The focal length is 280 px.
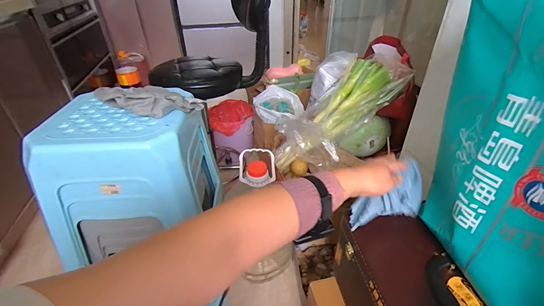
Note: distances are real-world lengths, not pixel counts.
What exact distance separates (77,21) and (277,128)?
1.526m

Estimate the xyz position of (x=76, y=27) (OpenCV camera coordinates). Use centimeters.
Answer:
(-116.5, -75.1, 164.7)

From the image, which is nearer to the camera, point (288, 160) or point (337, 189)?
point (337, 189)

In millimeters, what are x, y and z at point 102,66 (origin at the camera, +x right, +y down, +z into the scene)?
(-1241, -637, 2025)

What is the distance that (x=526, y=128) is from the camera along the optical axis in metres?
0.317

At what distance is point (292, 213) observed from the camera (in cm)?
35.0

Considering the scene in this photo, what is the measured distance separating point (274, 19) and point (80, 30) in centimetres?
134.5

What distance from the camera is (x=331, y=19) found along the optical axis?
146.3cm

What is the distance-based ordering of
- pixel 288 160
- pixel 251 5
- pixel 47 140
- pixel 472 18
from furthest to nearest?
pixel 288 160 → pixel 251 5 → pixel 47 140 → pixel 472 18

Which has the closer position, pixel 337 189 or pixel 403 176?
pixel 337 189

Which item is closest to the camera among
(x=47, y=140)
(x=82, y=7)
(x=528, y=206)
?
(x=528, y=206)

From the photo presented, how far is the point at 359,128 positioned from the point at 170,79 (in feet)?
2.105

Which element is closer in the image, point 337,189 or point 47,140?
point 337,189

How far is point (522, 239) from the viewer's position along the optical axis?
339mm

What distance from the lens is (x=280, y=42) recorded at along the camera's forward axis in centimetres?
231.5

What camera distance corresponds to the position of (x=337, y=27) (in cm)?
149.0

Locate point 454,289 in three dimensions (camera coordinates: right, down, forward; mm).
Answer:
(284, 213, 428)

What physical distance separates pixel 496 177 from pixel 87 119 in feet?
2.330

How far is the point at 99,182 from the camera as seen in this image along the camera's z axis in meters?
0.530

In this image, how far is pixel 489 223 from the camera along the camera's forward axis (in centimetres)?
37.2

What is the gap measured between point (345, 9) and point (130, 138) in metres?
1.328

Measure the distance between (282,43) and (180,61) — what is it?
4.723ft

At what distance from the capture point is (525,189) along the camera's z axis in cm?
32.7
